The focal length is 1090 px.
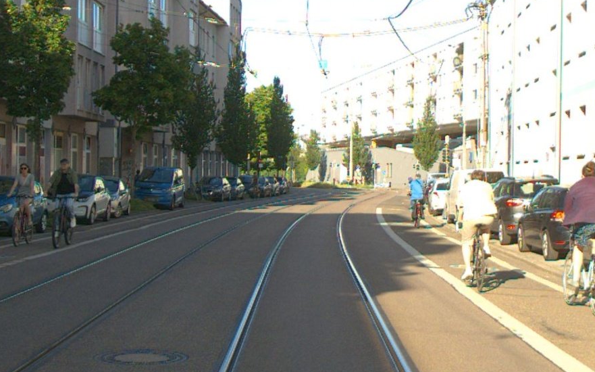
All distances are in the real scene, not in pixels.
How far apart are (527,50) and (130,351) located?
3904 centimetres

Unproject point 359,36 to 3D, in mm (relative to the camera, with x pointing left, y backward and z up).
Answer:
(-2575, -45123, 5873)

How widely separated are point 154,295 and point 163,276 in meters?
2.47

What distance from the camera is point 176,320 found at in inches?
451

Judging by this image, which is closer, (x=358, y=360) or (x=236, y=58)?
(x=358, y=360)

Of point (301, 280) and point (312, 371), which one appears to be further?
point (301, 280)

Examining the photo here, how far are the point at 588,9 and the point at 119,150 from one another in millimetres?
34391

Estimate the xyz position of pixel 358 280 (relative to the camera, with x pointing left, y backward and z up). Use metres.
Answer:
(-0.92, -16.53, -1.36)

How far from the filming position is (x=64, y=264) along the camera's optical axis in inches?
726

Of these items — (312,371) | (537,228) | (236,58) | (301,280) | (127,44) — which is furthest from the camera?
(236,58)

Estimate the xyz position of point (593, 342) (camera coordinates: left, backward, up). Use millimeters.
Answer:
(-2868, -10589, -1440)

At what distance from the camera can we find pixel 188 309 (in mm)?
12421

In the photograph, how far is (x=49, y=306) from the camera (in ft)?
41.4

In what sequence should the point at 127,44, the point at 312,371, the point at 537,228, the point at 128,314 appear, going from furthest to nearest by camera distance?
1. the point at 127,44
2. the point at 537,228
3. the point at 128,314
4. the point at 312,371

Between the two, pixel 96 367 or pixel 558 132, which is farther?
pixel 558 132

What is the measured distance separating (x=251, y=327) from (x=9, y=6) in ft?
79.5

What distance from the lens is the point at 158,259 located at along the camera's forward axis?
769 inches

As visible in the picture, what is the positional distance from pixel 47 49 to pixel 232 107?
43.0m

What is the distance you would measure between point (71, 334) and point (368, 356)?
9.88 ft

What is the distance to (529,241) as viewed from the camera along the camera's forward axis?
24.5 metres

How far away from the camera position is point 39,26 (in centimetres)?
3350

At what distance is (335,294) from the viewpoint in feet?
46.8

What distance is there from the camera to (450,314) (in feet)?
41.1
